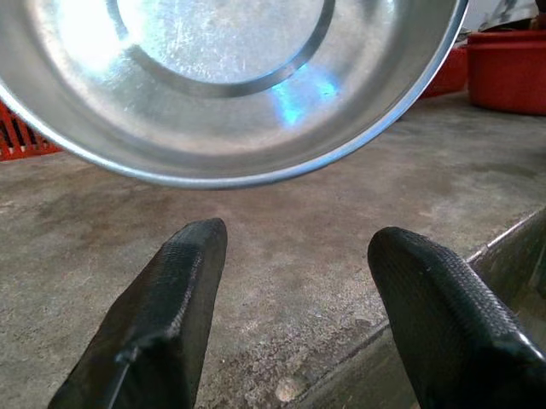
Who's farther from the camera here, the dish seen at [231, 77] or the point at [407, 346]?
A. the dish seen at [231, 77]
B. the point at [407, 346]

A

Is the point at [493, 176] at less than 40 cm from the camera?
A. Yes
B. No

A

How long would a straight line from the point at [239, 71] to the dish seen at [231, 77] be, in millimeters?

4 mm

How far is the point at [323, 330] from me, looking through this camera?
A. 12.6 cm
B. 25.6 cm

A

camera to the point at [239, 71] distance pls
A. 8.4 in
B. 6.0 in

B

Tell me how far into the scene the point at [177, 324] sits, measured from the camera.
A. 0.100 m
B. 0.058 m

B

